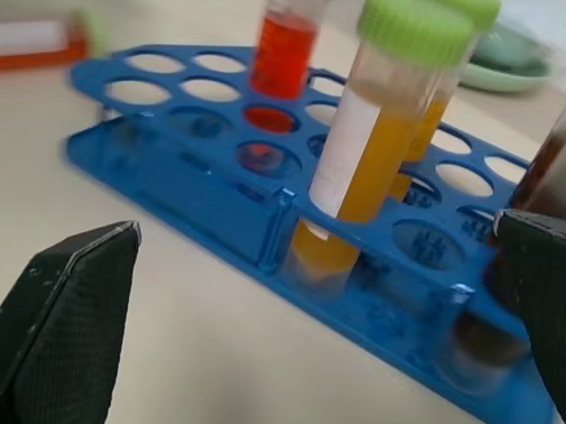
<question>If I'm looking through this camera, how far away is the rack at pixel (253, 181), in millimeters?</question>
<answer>That's 197 millimeters.</answer>
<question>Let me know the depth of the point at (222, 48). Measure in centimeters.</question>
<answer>Close to 29 centimeters.</answer>
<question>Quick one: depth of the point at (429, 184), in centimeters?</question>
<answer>Maybe 23 centimeters.</answer>
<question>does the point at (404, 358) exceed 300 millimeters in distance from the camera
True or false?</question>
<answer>False.</answer>
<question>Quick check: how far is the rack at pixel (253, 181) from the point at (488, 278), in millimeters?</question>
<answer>~90 millimeters</answer>
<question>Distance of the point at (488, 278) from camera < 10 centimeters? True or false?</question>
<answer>False.</answer>
